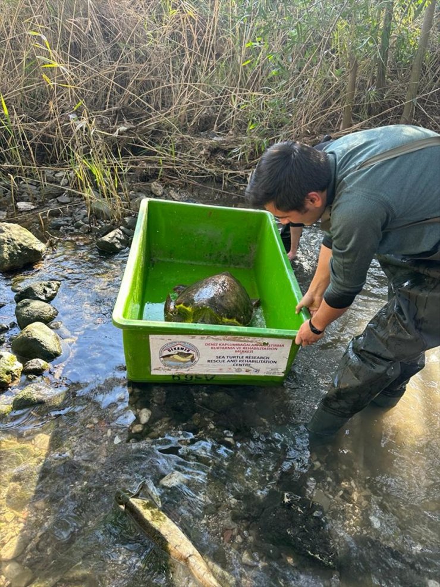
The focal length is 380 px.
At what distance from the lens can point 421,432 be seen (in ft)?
7.75

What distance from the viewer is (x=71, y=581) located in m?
1.59

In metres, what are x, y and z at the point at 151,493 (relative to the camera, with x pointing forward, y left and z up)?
(1.93, 0.35, -1.01)

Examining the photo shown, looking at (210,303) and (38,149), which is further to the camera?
(38,149)

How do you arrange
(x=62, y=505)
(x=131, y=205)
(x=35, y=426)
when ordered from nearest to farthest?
1. (x=62, y=505)
2. (x=35, y=426)
3. (x=131, y=205)

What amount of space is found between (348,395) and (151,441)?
1.11 meters

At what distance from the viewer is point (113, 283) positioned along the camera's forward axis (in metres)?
3.31

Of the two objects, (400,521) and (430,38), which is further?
(430,38)

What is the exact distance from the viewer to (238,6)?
5.01 m

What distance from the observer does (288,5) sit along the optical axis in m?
4.54

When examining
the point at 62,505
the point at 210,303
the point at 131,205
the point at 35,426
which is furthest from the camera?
the point at 131,205

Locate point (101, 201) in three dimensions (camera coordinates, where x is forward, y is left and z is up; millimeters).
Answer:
(3953, 1224, 955)

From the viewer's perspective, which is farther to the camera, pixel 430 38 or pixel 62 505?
pixel 430 38

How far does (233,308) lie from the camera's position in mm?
2699

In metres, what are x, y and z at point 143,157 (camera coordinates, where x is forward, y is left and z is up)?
(4.73, 0.96, 1.68)

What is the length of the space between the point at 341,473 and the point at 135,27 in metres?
5.85

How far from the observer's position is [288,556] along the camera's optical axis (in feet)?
5.83

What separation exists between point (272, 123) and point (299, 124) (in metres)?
0.36

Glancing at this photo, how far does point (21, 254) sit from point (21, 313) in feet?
2.42

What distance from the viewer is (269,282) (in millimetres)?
3117

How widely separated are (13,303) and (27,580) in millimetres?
1986

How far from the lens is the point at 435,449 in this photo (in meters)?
2.28

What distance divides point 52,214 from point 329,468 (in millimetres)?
3640
